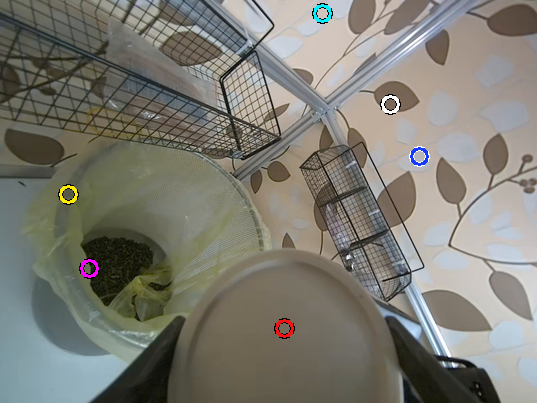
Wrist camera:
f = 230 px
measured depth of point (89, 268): 0.22 meters.
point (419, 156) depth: 0.55 meters.
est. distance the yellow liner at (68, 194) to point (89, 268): 0.07 meters.
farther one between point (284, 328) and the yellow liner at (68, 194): The yellow liner at (68, 194).
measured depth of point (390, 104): 0.59 meters.
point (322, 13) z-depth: 0.40 meters.
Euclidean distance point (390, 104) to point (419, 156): 0.16 meters.
